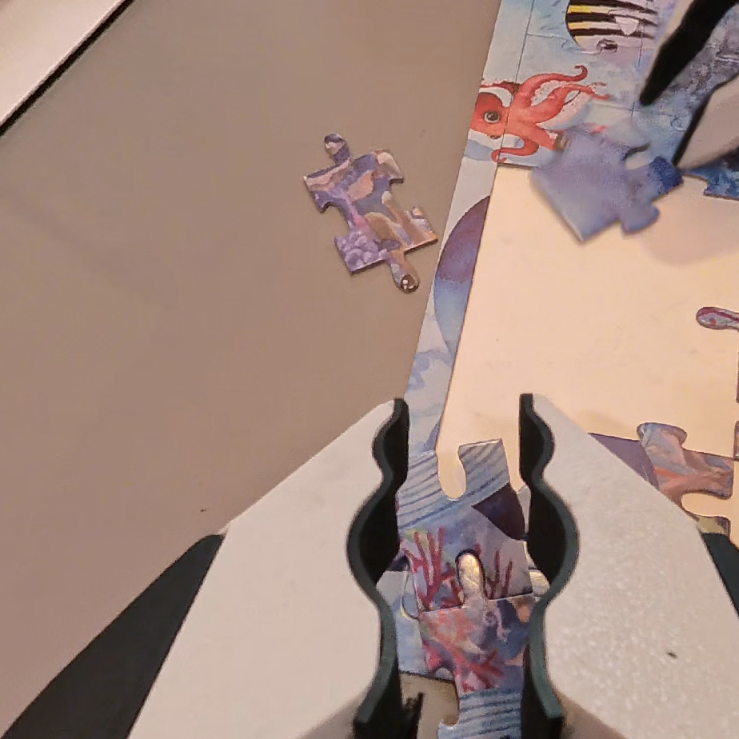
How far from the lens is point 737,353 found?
204 mm

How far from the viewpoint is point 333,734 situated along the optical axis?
6.3cm

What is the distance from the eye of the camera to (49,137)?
11.25 inches

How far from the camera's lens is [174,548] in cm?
20.0

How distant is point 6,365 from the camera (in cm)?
23.9

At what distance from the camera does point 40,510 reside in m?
0.212

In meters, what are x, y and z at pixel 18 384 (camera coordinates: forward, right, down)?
(0.235, -0.112, 0.009)

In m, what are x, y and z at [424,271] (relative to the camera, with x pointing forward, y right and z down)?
(0.236, 0.022, -0.032)

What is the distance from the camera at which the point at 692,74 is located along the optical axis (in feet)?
0.858

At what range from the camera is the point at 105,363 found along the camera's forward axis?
0.235 metres

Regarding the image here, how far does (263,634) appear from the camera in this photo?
0.076 metres

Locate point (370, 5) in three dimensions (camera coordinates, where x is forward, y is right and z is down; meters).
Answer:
(0.302, 0.005, -0.148)
